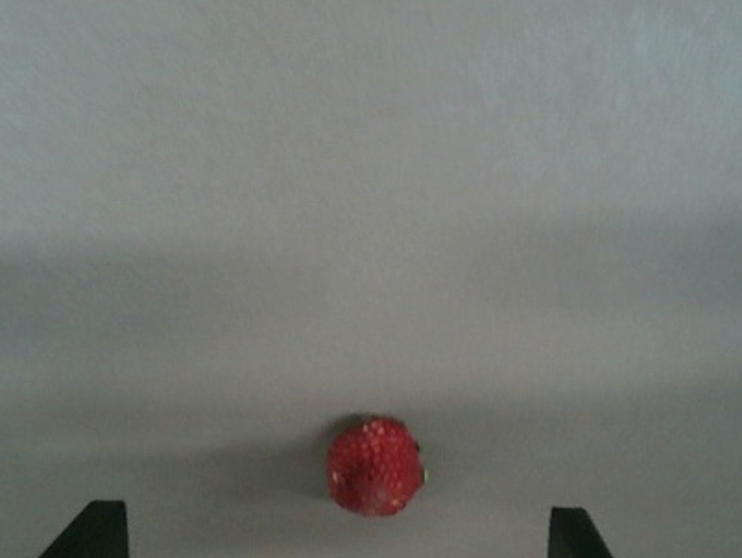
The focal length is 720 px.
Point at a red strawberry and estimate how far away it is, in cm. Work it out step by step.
Location: (371, 464)
Endpoints: (375, 416), (375, 514)
Apparent size = 514 - 416 = 98 px
True size ≈ 2.9 cm
Distance = focal length · true size / apparent size = 720 · 2.9 / 98 = 21.3 cm
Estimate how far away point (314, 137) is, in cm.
22.4
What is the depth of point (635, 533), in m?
0.25
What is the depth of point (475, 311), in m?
0.23
